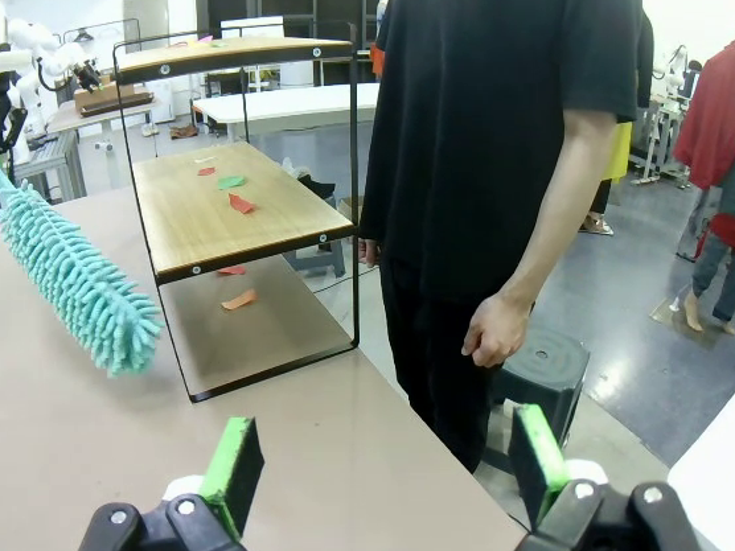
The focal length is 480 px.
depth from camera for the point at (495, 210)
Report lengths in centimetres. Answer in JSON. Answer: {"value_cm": 60.2}
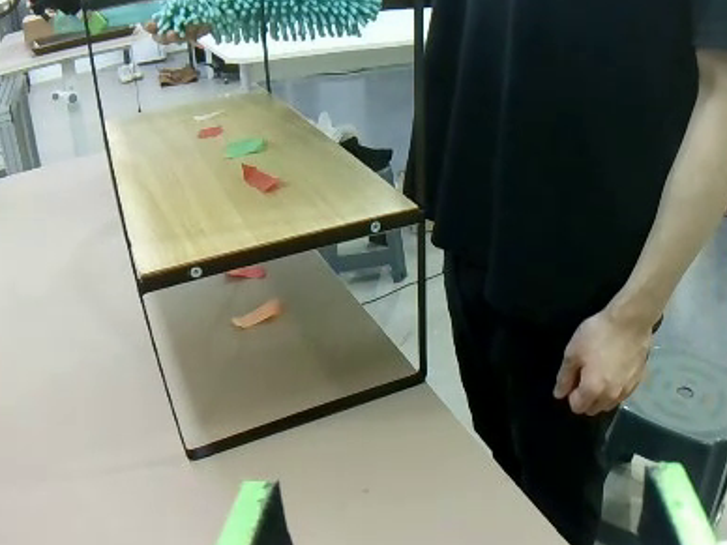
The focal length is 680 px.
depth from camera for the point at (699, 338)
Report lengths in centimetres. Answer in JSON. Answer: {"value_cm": 192.1}
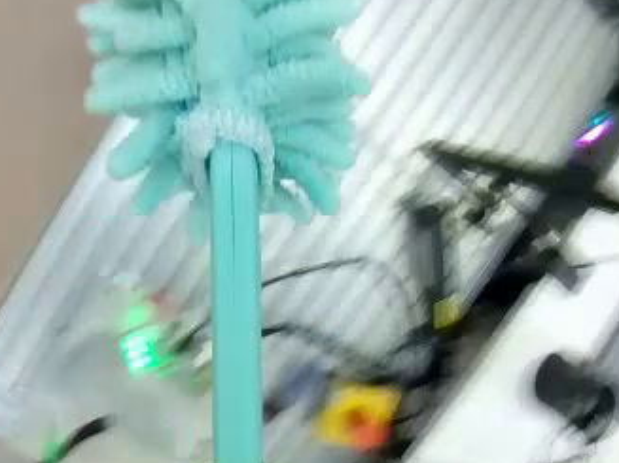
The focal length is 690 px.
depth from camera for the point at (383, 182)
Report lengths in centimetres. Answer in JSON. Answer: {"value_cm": 80.7}
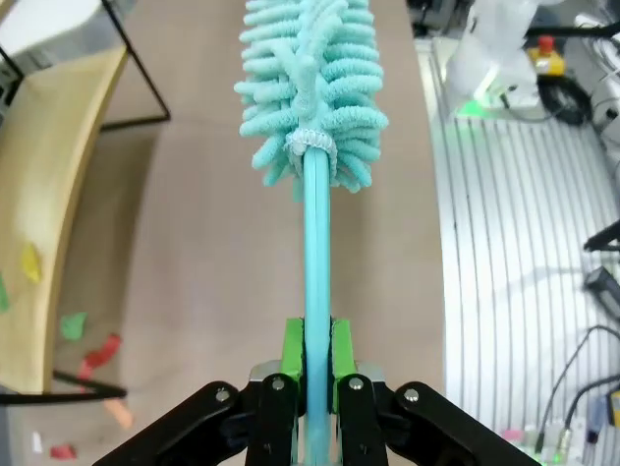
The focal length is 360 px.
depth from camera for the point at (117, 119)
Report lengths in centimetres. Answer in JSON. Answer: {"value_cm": 52.4}
